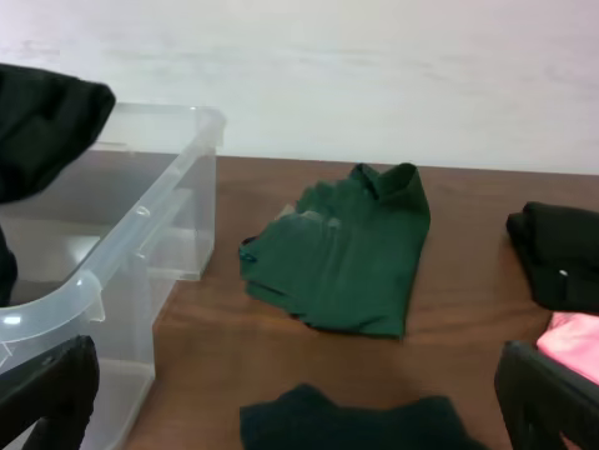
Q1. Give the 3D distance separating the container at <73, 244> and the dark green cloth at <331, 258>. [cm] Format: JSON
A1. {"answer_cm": 26.5}

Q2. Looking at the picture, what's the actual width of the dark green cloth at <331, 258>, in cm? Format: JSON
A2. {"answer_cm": 14.7}

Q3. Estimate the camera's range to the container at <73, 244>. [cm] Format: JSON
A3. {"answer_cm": 40.6}

